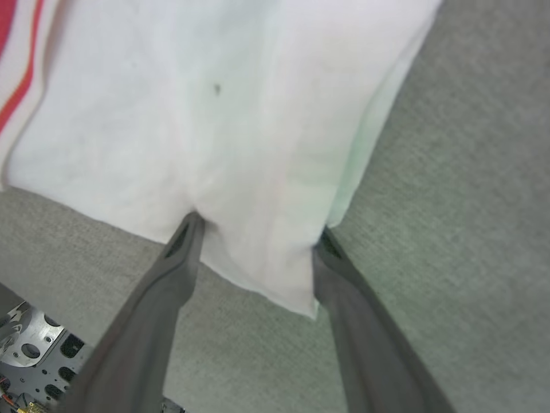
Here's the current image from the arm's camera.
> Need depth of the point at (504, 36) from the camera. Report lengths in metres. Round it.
Close to 0.07 metres.
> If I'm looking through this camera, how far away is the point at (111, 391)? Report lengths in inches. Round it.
Roughly 2 inches from the viewpoint.
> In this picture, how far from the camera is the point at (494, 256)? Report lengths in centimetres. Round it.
Roughly 9 centimetres.
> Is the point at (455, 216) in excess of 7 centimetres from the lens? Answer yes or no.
Yes.
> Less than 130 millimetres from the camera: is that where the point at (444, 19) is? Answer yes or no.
Yes.
